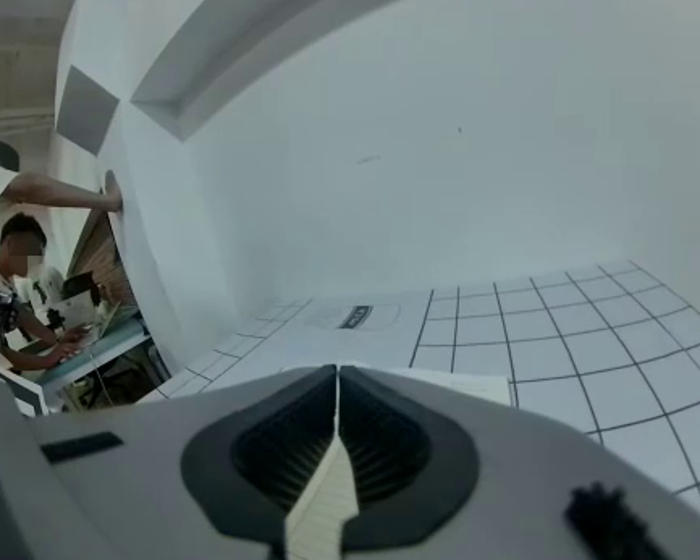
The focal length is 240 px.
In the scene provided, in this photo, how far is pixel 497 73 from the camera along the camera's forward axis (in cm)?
28.0

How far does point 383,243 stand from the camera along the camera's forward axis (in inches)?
19.22

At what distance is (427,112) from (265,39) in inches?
16.55

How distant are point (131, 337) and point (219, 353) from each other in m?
0.74

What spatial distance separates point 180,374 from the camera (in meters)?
0.41

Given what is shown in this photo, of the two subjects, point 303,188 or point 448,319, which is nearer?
point 448,319

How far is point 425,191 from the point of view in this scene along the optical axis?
0.41m

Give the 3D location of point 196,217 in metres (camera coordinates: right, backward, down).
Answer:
(-0.478, -0.660, -0.182)

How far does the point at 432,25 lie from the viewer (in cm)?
27.5

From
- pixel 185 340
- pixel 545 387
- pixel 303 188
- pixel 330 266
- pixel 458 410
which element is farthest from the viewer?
pixel 185 340

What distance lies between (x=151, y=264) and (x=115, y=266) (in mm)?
675

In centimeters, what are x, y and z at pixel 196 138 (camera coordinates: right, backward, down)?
(-46.1, -57.3, -41.0)

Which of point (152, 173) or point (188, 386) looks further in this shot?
point (152, 173)

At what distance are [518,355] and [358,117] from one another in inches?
18.08

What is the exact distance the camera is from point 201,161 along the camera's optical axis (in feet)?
1.97

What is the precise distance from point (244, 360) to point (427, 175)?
469 mm

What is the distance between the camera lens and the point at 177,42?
32.3 cm

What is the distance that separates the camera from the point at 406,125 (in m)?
0.38

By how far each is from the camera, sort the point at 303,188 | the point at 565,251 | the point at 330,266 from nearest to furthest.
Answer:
the point at 565,251
the point at 303,188
the point at 330,266

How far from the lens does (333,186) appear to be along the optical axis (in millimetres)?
479

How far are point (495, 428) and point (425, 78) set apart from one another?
0.48 m

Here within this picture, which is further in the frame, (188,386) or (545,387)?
(188,386)

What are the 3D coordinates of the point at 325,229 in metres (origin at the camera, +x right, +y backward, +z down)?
(-0.054, -0.528, -0.112)
